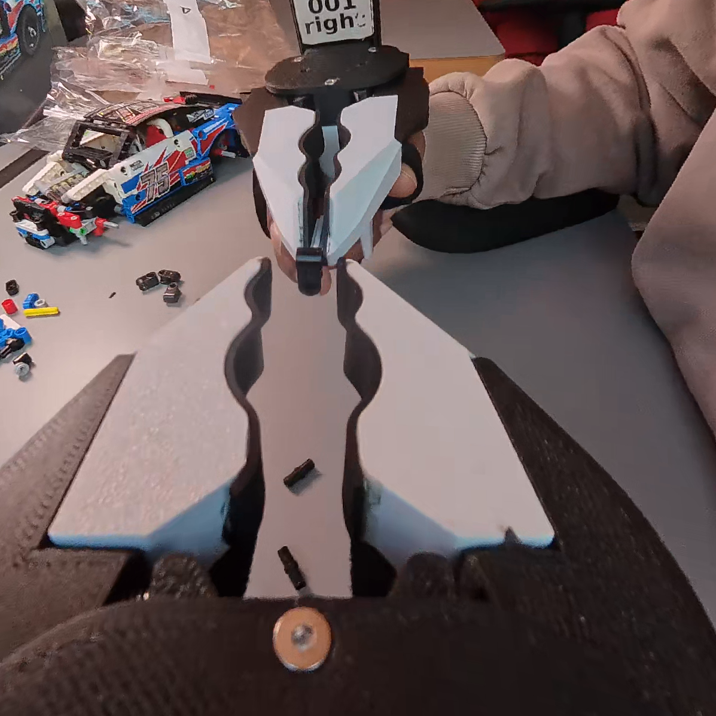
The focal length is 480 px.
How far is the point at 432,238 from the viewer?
0.351m

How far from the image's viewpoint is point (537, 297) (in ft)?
1.046

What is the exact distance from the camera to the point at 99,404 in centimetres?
8.0

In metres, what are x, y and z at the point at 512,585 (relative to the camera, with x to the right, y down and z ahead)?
(0.018, 0.027, 0.065)

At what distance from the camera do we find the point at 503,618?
0.058 meters

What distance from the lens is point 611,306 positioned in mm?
313

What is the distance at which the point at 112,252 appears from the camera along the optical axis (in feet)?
1.186

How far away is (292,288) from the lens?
1.078ft

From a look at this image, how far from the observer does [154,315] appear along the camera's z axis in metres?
0.308

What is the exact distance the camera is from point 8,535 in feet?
0.201
